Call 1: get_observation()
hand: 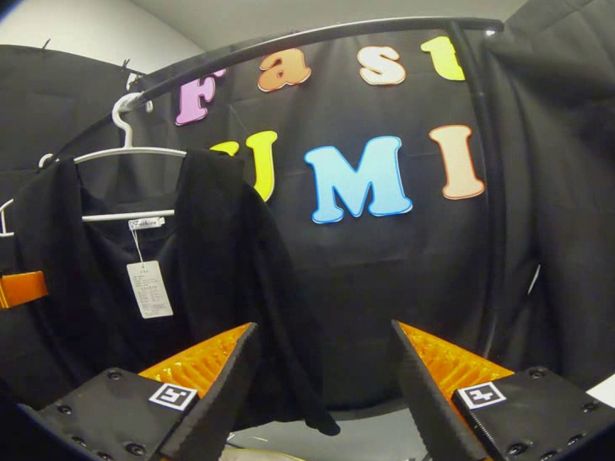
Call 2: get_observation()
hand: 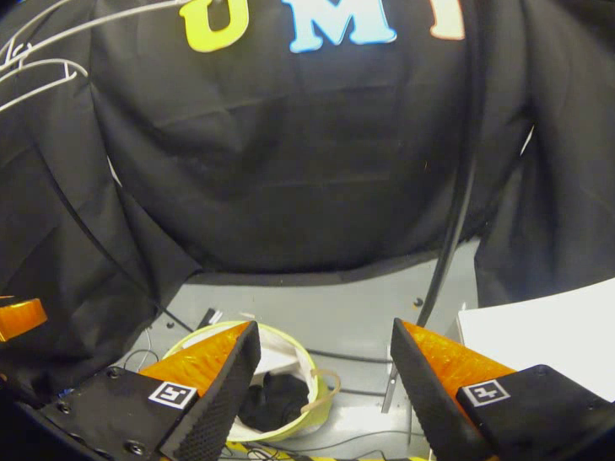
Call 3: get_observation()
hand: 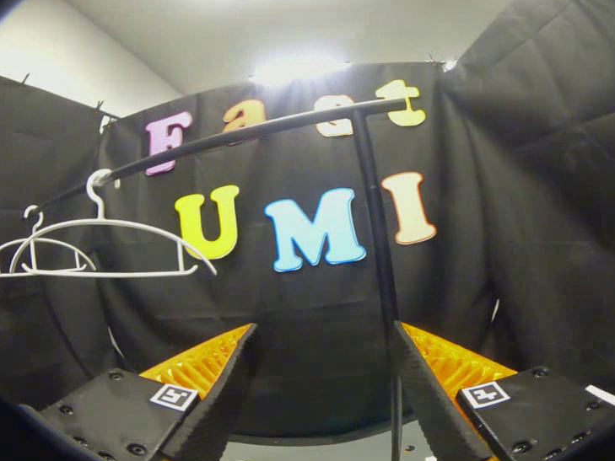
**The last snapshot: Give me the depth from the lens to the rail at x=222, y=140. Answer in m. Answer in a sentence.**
The camera depth at the rail at x=222, y=140 is 0.282m.

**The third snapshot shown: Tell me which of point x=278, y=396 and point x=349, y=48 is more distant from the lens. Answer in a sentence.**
Comparing point x=278, y=396 with point x=349, y=48, the object at greater depth is point x=349, y=48.

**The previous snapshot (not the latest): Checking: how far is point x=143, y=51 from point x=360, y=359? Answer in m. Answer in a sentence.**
The estimated distance from point x=360, y=359 to point x=143, y=51 is 1.561m.

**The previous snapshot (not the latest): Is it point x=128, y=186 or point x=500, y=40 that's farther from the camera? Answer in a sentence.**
Of point x=128, y=186 and point x=500, y=40, the one with the larger depth is point x=128, y=186.

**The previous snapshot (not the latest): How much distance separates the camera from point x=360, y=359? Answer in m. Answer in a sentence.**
The depth of point x=360, y=359 is 0.856m.

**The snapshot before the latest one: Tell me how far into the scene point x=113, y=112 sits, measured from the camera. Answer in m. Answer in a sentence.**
The range from the camera to point x=113, y=112 is 0.826m.

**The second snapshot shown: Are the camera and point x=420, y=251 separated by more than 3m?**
no

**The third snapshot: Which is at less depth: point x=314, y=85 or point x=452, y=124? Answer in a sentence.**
For point x=314, y=85 versus point x=452, y=124, closer to the camera is point x=452, y=124.

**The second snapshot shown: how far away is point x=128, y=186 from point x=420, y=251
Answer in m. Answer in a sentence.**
The Euclidean distance from point x=420, y=251 to point x=128, y=186 measures 1.389m.

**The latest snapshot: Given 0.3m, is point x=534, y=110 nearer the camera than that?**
no

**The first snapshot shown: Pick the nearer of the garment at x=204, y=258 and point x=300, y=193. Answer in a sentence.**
In the depth comparison of the garment at x=204, y=258 and point x=300, y=193, the closer one is the garment at x=204, y=258.

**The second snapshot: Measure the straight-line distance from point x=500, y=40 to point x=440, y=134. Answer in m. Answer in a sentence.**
Measured in 3D, the distance from point x=500, y=40 to point x=440, y=134 is 0.472m.

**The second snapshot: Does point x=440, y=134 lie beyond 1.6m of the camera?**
no

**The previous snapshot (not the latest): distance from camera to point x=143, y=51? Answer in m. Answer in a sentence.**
The distance from the camera to point x=143, y=51 is 0.670m.

